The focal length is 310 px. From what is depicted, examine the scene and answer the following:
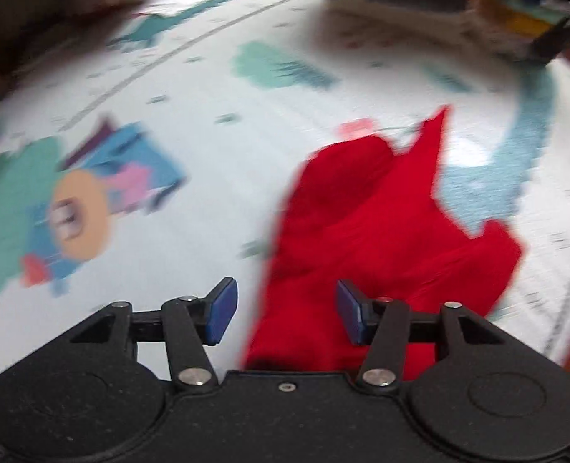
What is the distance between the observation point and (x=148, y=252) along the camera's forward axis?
0.319 metres

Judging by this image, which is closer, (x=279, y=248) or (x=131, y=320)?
(x=131, y=320)

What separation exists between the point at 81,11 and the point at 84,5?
1.01 inches

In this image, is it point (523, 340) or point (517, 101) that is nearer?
point (523, 340)

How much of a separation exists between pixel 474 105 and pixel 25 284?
71.3 centimetres

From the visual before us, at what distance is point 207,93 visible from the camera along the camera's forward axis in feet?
1.430

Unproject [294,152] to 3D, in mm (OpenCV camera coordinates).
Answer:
(11, -96, 368)

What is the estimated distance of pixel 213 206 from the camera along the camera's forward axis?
34.0 cm

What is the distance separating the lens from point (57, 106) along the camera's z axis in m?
0.484

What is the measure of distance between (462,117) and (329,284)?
33.5 centimetres

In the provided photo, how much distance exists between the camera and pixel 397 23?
19.72 inches

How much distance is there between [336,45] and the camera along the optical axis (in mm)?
480

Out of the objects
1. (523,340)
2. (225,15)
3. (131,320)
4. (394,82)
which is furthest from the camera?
(225,15)

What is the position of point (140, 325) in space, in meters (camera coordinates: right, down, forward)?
(-0.046, 0.031, 0.090)

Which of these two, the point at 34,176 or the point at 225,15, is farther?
the point at 225,15

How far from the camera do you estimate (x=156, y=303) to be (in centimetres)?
29.2

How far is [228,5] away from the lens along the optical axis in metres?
0.603

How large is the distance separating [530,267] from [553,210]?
0.108 m

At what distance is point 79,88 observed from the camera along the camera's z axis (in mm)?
503

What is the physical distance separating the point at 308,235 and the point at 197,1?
75.0cm

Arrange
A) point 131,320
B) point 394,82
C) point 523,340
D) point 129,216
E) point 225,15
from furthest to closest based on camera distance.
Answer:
point 225,15
point 394,82
point 129,216
point 523,340
point 131,320

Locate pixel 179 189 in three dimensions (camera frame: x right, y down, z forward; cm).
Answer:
(-12.6, -4.8, 35.5)

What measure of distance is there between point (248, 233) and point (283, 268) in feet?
0.226
